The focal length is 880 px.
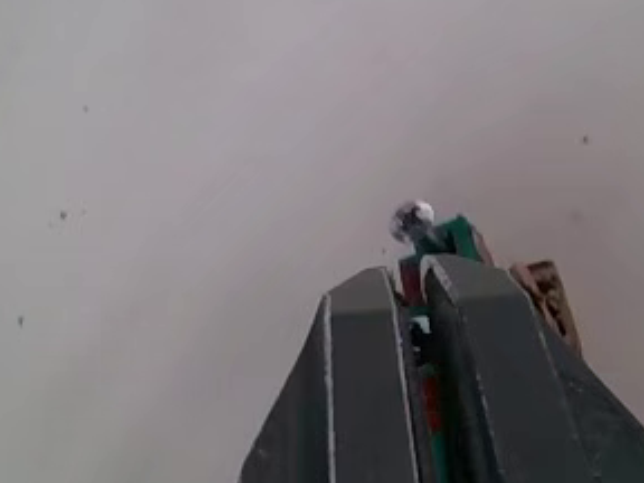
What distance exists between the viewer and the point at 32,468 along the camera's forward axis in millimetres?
126

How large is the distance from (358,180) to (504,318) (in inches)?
2.37

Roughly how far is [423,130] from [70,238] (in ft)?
0.198

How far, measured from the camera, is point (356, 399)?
70mm

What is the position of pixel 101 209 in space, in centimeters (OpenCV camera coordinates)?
(-3.7, -0.5, 14.5)

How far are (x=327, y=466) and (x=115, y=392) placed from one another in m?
0.070

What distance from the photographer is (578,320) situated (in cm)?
11.4

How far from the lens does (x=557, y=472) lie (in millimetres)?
64

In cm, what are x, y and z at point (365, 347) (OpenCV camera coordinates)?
(0.4, 0.9, 7.6)

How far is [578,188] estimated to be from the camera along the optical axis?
4.91 inches

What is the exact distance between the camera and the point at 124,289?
5.36 inches

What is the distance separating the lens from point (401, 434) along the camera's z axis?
0.067 meters

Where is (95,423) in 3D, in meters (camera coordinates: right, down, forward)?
(-0.033, 0.027, 0.126)

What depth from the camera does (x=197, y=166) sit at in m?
0.144

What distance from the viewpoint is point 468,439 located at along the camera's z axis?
0.067 meters
